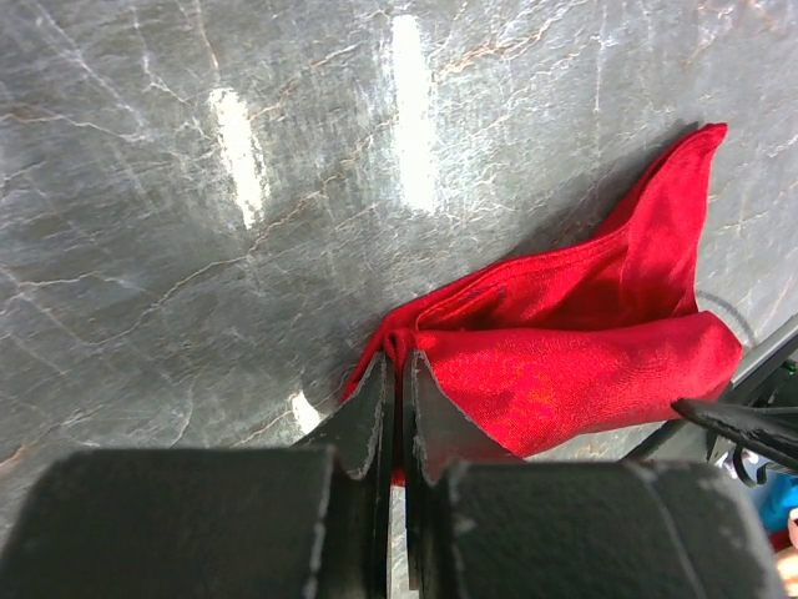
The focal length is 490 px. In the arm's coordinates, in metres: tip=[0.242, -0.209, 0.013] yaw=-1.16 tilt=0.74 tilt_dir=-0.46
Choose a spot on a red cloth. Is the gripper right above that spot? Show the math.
Red cloth: pixel (561, 343)
Spot straight below the gripper: (385, 350)
Offset right in the picture ≈ 0.067 m
Offset up in the picture ≈ -0.012 m
Picture right, in the arm's axes = (cos(yaw), sin(yaw)) = (cos(-1.16), sin(-1.16)) = (0.399, -0.917)
Picture up, in the arm's axes = (-sin(yaw), cos(yaw)) = (0.917, 0.399)
Move = offset right · picture right + offset up · picture up = 0.067 · (0.399, -0.917) + (-0.012) · (0.917, 0.399) = (0.016, -0.066) m
New position = tip + move = (0.242, -0.209) + (0.016, -0.066) = (0.258, -0.275) m
Distance to move = √(0.016² + (-0.066)²) = 0.068 m
Lined up (within 0.02 m)? 0.068 ≥ 0.02, so no
